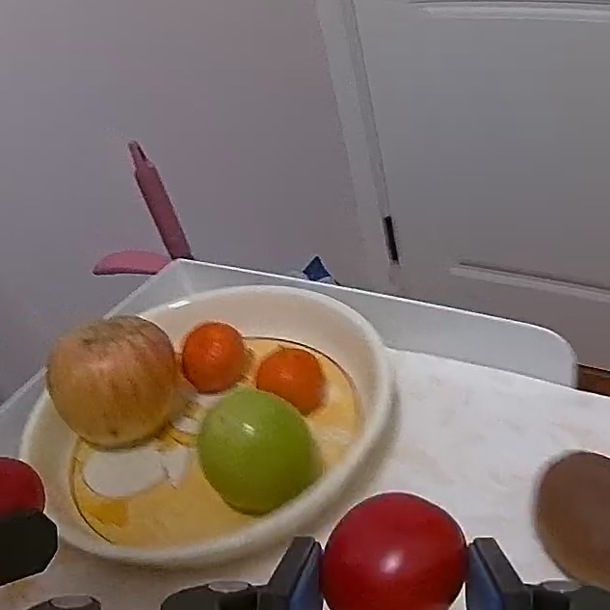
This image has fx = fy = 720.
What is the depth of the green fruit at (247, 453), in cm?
32.5
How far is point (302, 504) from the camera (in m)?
0.30
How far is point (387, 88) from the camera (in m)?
1.29
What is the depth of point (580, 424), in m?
0.35
